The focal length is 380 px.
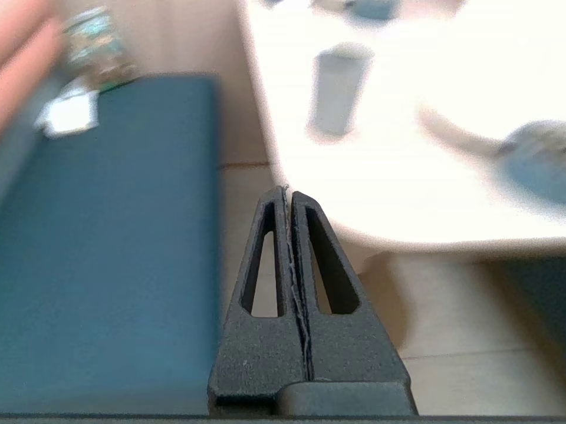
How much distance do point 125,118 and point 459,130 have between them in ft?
2.930

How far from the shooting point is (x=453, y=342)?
1123 mm

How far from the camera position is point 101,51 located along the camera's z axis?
123.4cm

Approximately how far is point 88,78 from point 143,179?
607mm

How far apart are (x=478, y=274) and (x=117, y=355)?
116.3 centimetres

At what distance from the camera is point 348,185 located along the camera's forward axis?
491mm

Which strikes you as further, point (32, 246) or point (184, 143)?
point (184, 143)

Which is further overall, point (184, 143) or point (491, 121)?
point (184, 143)

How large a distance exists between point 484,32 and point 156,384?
672 millimetres

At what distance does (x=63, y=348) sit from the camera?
22.38 inches

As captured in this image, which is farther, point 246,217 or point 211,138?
point 246,217

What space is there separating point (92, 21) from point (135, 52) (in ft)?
0.579

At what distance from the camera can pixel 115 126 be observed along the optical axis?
106.0cm

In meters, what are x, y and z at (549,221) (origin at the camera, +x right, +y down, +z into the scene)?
(0.315, 0.012, 0.481)

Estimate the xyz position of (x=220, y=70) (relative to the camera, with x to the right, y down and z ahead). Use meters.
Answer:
(-0.224, -0.503, 1.357)

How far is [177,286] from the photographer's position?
2.214 feet

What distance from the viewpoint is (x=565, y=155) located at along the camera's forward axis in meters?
0.502

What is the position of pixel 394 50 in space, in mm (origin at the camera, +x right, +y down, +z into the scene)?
(238, -349, 852)

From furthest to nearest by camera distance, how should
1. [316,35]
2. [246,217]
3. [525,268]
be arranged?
[246,217] > [525,268] > [316,35]

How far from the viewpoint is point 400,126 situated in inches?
24.08

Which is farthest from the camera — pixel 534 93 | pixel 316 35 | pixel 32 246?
pixel 316 35

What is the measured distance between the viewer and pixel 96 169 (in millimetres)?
913

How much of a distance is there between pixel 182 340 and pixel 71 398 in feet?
0.591
